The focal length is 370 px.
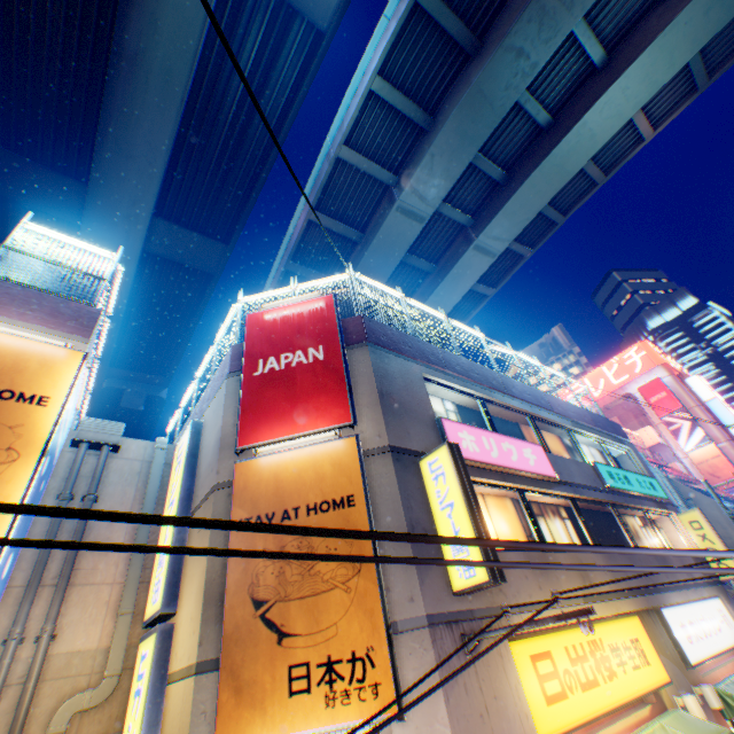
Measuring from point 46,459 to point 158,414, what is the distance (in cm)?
2686

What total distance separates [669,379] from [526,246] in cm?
3494

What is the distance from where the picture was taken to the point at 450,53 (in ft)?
51.3

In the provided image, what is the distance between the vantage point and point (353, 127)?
1738 centimetres

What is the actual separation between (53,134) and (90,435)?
15.4 meters

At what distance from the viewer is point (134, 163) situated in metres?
16.5

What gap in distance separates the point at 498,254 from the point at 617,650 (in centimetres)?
1919

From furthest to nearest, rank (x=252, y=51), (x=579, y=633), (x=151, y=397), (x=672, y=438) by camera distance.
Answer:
(x=672, y=438), (x=151, y=397), (x=252, y=51), (x=579, y=633)

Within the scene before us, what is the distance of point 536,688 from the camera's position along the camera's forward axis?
249 inches

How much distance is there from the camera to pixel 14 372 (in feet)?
22.0

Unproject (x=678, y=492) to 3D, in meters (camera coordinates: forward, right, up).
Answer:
(23.39, 19.85, -8.00)

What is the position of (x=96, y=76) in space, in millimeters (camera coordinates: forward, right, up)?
(15273, -11240, 12099)

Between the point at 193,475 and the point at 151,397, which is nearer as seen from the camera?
the point at 193,475

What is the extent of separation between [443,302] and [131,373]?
24.1 m

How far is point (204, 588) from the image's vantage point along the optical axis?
6.57m

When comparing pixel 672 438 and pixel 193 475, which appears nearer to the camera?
pixel 193 475

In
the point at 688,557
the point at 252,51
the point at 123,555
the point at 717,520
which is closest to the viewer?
the point at 123,555

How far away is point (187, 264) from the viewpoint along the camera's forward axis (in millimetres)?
22188

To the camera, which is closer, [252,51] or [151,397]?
[252,51]

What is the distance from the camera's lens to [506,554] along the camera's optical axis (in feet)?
25.5

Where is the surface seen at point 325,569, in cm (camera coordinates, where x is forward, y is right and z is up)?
(624, -71, -344)

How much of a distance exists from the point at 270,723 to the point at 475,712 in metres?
2.94

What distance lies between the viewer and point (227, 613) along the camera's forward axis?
6086 mm
